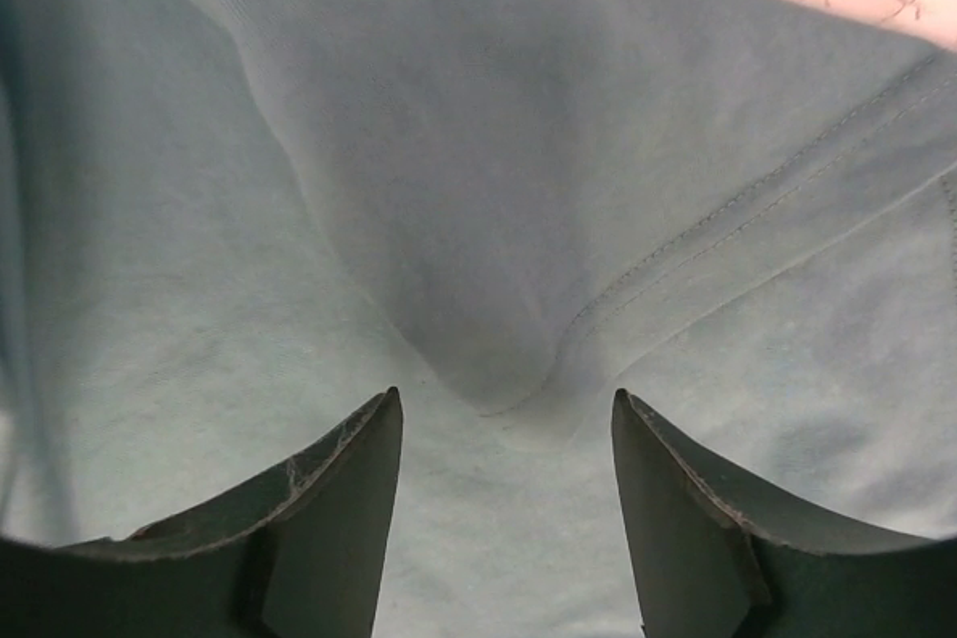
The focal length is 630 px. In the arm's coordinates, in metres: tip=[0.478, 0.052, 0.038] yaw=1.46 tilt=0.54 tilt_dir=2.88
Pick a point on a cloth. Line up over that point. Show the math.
Cloth: at (485, 226)
Spot straight below the gripper: (497, 373)
Gap right in the picture ≈ -0.002 m
Gap up in the picture ≈ 0.040 m
Picture right, in the arm's axes = (cos(yaw), sin(yaw)) = (cos(1.46), sin(1.46)) = (0.111, 0.994)
Picture up, in the arm's axes = (-sin(yaw), cos(yaw)) = (-0.994, 0.111)
Move = gap right · picture right + gap up · picture up = -0.002 · (0.111, 0.994) + 0.040 · (-0.994, 0.111) = (-0.040, 0.002) m
Target = tip + move = (0.478, 0.052) + (-0.040, 0.002) = (0.438, 0.054) m
Length of the move = √((-0.040)² + 0.002²) = 0.040 m
Already lined up (within 0.02 m)? 0.040 ≥ 0.02, so no
